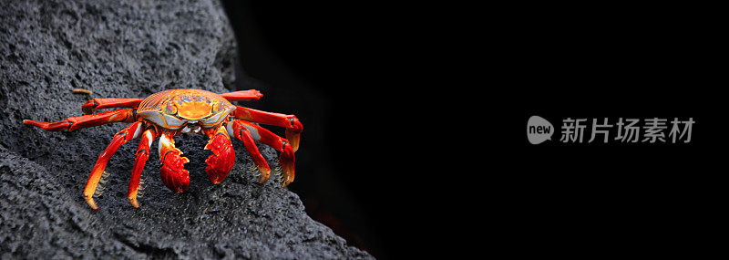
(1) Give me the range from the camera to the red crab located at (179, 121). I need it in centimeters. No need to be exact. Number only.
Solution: 39
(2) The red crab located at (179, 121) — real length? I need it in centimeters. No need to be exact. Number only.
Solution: 20
